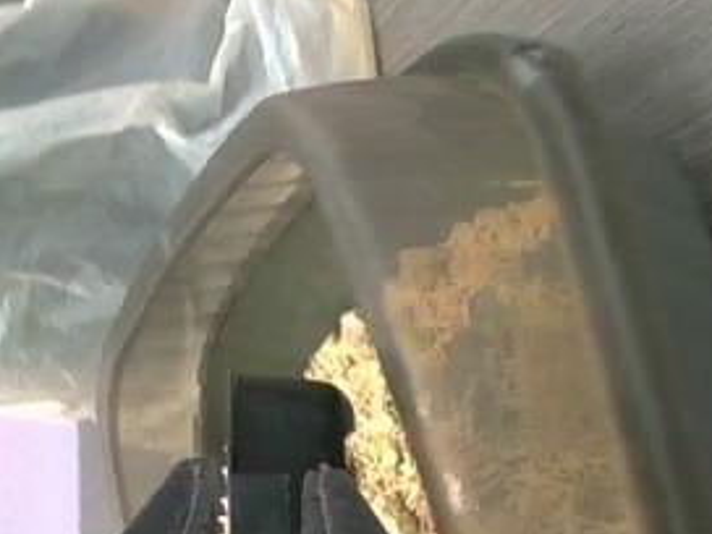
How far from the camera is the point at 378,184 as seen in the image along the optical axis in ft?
0.74

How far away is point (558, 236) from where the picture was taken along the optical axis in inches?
8.97

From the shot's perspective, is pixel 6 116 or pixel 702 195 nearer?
pixel 702 195

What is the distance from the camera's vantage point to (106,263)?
452mm

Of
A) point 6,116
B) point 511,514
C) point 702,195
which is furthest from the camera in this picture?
point 6,116

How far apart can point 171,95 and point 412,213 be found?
0.23 metres

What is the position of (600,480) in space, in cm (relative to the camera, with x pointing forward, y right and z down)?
(20.7, 4.9, 4.3)

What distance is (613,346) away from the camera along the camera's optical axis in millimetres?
215

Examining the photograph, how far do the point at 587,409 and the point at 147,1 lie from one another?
13.01 inches

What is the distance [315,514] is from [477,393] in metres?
0.10

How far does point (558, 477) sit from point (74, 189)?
289mm

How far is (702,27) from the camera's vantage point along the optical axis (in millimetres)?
290

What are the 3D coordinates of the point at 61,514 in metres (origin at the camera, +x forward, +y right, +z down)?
(0.908, -0.269, 0.226)

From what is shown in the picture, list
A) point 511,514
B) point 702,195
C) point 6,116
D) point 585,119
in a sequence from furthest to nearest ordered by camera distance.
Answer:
point 6,116, point 702,195, point 585,119, point 511,514

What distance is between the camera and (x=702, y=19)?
29.0 cm

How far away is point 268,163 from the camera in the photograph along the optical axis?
0.26 metres

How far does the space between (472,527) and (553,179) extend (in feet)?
0.26

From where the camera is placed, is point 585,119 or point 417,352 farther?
point 585,119

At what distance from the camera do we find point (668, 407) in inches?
8.21

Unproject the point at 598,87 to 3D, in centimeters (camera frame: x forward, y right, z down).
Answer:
(32.4, 7.3, -5.4)

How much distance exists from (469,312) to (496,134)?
0.153ft

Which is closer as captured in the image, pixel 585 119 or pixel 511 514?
pixel 511 514

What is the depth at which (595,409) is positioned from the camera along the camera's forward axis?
0.697 feet
